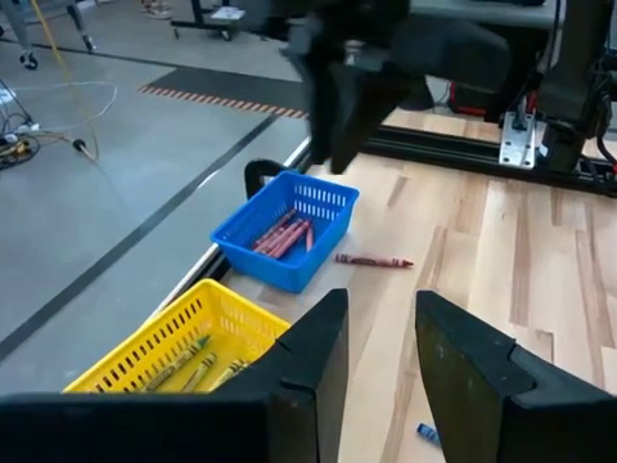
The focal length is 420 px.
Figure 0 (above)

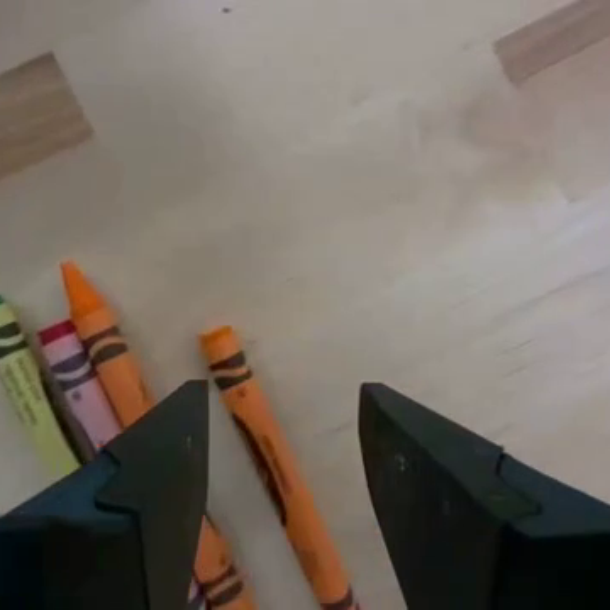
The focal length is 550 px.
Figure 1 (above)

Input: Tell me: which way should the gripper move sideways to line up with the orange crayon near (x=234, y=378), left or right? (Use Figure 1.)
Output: left
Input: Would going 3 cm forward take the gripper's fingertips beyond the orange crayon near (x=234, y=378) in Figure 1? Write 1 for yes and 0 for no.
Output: 1
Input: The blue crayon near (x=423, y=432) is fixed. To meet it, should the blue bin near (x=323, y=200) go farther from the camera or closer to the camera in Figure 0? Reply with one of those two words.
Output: closer
